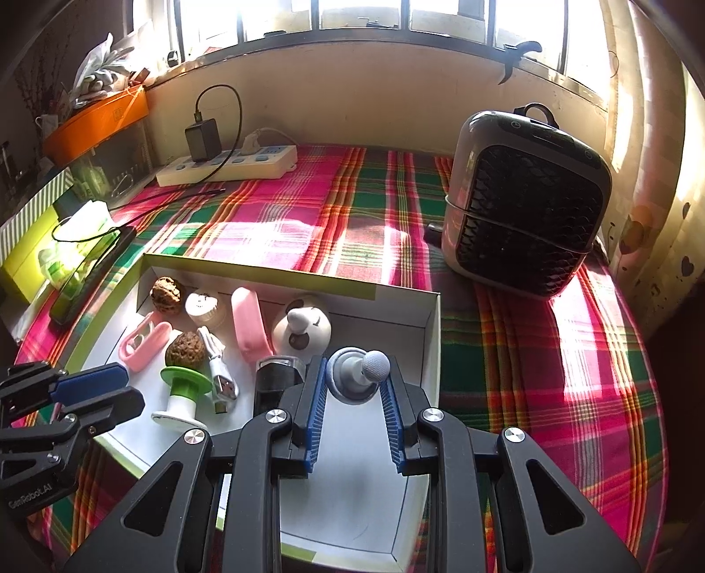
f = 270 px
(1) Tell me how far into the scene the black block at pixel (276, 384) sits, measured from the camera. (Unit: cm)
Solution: 12.9 cm
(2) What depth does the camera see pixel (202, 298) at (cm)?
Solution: 17.1 cm
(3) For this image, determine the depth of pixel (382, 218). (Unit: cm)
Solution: 26.4 cm
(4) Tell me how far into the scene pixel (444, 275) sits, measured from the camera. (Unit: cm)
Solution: 21.1 cm
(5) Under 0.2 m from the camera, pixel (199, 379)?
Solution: Yes
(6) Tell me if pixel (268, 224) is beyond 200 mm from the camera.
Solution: Yes
